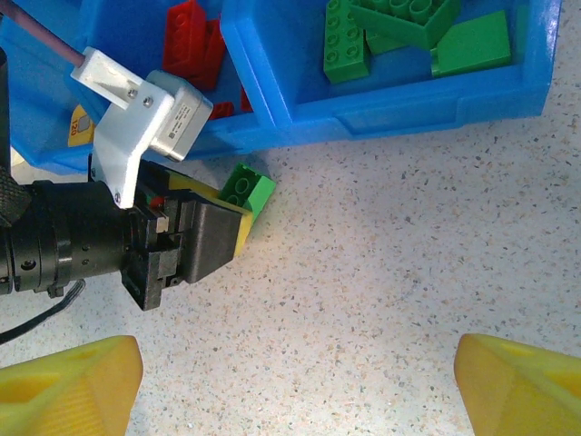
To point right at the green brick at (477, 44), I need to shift 11 centimetres to the right and 7 centimetres up.
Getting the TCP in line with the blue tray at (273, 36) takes 1 centimetre to the left and 8 centimetres up.
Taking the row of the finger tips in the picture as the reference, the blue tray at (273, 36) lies above it.
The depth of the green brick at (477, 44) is 21 centimetres.
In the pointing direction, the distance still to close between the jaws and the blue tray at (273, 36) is 17 centimetres.
